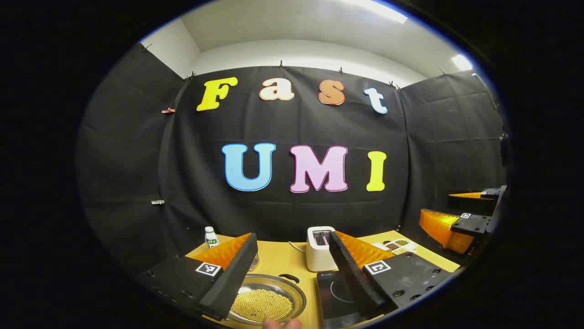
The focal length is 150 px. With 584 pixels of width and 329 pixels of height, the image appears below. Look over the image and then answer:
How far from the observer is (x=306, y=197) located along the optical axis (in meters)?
0.840

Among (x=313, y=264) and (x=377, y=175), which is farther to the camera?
(x=377, y=175)

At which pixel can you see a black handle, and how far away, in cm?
(289, 277), 40.0 cm

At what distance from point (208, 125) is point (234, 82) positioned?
16.22 inches

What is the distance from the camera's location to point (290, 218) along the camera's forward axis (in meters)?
0.832

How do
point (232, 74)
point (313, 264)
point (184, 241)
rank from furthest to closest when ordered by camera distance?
point (232, 74)
point (184, 241)
point (313, 264)

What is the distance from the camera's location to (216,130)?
83.5 centimetres

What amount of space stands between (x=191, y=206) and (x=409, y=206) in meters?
1.514

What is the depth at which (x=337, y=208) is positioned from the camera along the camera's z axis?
841 mm

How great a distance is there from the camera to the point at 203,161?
81.3 cm

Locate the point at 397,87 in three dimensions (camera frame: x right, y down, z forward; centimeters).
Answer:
(97.1, -83.2, 86.8)

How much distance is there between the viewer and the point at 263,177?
83.7 cm

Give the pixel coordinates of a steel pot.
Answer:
(273, 285)

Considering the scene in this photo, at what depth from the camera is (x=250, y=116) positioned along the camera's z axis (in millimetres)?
849

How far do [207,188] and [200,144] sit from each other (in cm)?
33.5

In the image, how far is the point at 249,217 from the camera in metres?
0.821

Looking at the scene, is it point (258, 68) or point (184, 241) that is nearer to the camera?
point (184, 241)

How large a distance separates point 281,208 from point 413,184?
946mm

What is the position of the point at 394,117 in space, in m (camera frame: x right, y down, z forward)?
(0.805, -0.442, 0.865)

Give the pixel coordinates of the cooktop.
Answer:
[333, 290]
